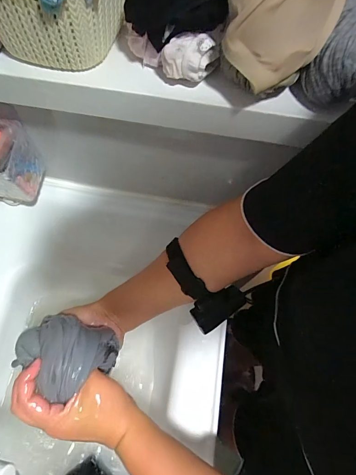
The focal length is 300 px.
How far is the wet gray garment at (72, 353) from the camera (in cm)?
33.1
